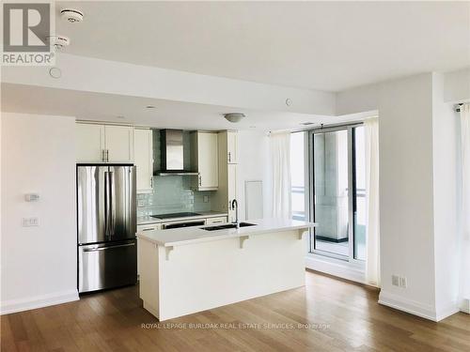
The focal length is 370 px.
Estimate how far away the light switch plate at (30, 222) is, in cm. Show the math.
Endpoints: (22, 222), (38, 222)
Real size ≈ 19.7 cm
Size in the image = 38 - 22 = 16 px
Depth = focal length × real size / size in the image = 370 × 19.7 / 16 = 455.6 cm
